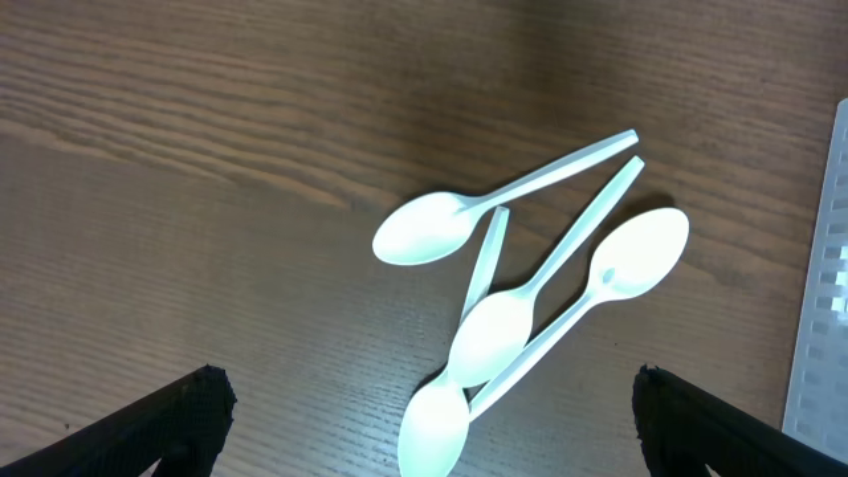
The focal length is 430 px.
[INFO] horizontal and vertical gripper correction for the white handle at (592,154): right: 4 in, up: 0 in
[INFO] axial distance tip to the white handle at (592,154): 7 in
